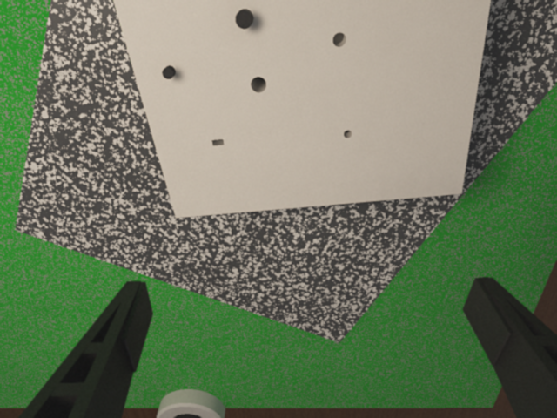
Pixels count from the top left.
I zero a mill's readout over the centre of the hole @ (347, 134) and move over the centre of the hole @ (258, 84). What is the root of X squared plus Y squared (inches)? roughly 2.7 inches
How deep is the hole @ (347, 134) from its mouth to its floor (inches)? roughly 0.4 inches
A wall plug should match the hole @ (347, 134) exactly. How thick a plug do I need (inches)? roughly 0.2 inches
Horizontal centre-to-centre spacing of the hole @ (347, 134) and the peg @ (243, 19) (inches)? roughly 3.8 inches
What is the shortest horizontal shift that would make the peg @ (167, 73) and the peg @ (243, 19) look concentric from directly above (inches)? roughly 2.2 inches
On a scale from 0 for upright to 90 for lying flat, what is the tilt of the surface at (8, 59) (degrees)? roughly 90 deg
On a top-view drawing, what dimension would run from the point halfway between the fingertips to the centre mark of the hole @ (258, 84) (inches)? roughly 1.1 inches
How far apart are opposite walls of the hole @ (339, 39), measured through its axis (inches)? roughly 0.3 inches
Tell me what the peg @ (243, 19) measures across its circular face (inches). roughly 0.4 inches
